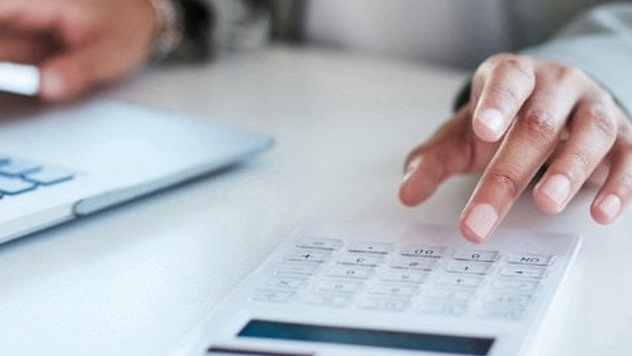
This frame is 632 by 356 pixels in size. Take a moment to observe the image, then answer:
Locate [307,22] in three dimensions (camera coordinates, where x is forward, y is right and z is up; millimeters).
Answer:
(1116, -7, 132)

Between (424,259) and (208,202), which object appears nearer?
(424,259)

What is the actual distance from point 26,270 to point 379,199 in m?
0.19

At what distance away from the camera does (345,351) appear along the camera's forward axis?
43cm

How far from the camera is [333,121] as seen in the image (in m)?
0.81

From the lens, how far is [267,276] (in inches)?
19.9

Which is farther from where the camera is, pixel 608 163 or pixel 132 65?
pixel 132 65

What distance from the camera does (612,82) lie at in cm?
70

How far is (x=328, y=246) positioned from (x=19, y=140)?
0.24m

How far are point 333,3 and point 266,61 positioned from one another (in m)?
0.13

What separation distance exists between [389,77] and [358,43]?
17 cm

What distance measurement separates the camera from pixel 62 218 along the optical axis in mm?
601

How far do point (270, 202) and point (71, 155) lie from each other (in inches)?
4.4

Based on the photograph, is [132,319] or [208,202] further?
[208,202]

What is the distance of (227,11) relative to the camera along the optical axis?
1.00 metres

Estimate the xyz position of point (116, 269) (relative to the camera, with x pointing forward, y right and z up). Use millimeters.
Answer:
(561, -85, -39)

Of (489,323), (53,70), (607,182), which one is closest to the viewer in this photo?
(489,323)

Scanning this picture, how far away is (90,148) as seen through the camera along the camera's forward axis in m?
0.70

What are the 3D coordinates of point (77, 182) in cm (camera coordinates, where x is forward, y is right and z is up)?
(63, -11, 0)

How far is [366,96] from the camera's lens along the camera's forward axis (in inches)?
34.4

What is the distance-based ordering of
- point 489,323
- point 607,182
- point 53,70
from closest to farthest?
point 489,323 < point 607,182 < point 53,70

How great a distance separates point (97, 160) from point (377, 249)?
20 centimetres

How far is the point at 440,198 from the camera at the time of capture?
26.0 inches
